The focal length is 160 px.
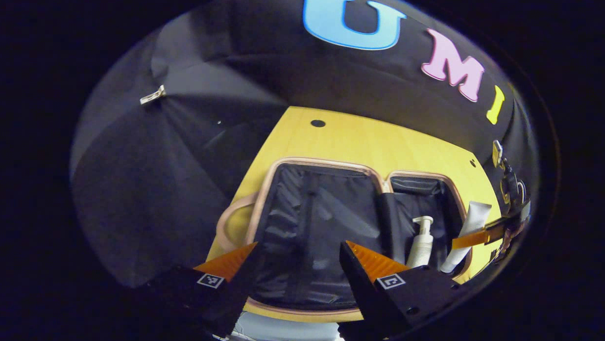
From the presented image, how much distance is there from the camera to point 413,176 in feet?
1.01

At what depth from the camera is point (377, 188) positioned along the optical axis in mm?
288

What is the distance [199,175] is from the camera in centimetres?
48.0

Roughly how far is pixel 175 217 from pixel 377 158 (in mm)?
692

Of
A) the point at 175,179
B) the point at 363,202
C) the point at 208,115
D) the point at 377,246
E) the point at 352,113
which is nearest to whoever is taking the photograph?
the point at 377,246

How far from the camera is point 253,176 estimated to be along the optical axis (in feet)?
1.24

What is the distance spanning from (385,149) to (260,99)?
1.702 ft

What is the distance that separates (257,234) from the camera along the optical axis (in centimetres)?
21.7

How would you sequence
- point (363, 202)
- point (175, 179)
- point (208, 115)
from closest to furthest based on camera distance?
point (363, 202) < point (175, 179) < point (208, 115)

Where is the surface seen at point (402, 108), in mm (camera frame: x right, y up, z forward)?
(391, 281, 487)

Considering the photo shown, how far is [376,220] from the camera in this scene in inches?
9.63

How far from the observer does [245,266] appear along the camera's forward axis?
0.292ft

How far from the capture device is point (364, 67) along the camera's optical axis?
0.38 metres

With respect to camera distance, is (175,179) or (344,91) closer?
(175,179)

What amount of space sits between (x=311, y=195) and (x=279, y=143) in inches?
9.96

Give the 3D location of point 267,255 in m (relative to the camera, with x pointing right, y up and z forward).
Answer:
(-0.053, -0.144, 0.203)

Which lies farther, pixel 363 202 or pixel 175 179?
pixel 175 179

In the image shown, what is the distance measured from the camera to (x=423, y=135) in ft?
1.87

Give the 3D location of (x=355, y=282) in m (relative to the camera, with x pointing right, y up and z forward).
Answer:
(0.037, -0.089, 0.080)

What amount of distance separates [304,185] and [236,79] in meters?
0.50

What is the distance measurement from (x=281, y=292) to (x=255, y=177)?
289mm

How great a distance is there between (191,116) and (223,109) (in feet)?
0.42

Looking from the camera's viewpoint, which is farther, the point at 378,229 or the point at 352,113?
the point at 352,113
